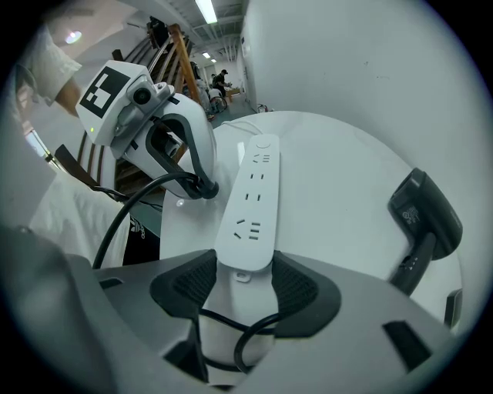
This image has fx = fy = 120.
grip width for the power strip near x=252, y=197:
4.8cm.
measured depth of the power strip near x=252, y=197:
11.4cm.
